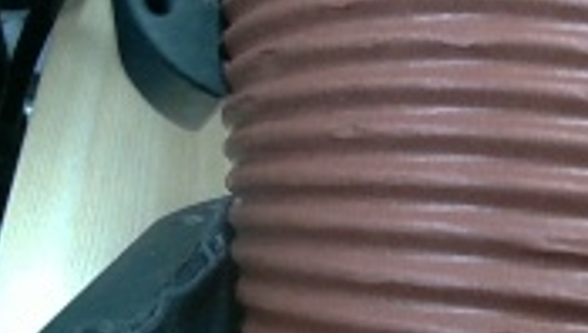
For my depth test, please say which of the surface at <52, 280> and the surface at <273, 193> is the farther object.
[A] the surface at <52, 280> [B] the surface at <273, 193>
[A]
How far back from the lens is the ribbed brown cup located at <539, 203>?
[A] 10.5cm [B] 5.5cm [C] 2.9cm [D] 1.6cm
[B]
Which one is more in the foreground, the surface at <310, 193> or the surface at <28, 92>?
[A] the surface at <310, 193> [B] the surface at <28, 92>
[A]
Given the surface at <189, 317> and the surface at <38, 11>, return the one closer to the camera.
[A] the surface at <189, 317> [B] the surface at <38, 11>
[A]
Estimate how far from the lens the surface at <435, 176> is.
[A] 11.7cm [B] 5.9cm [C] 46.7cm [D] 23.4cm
[B]
